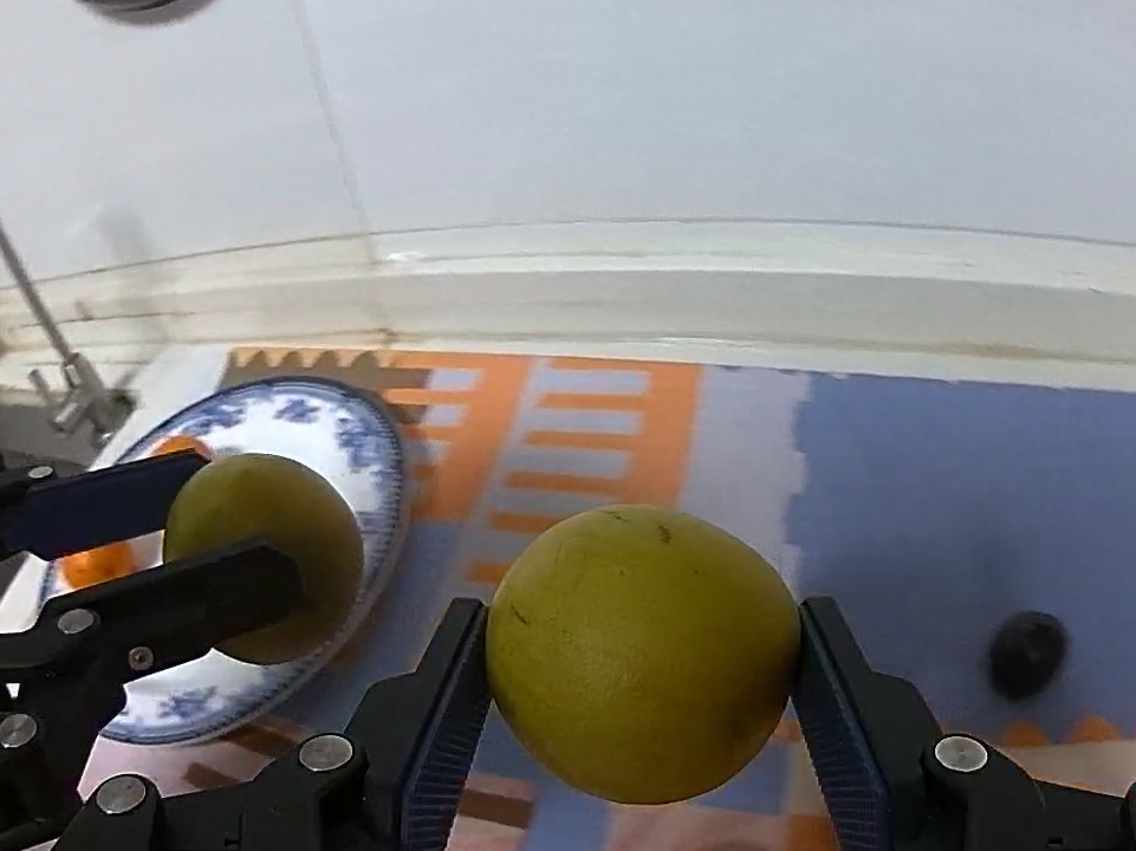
i need the depth for the blue-patterned plate
A. 0.346 m
B. 0.104 m
C. 0.057 m
D. 0.190 m
Answer: A. 0.346 m
What distance is the bigger round yellow fruit seen at x=640, y=636 from the camera at?
A. 0.091 m
B. 0.181 m
Answer: A. 0.091 m
Is the breadth of the bigger round yellow fruit seen at x=640, y=636 smaller than 0.07 m?
A. No
B. Yes
Answer: B. Yes
Measure how far the blue-patterned plate seen at x=318, y=422 and the bigger round yellow fruit seen at x=640, y=636 are from each other.
A. 0.210 m
B. 0.304 m
Answer: B. 0.304 m
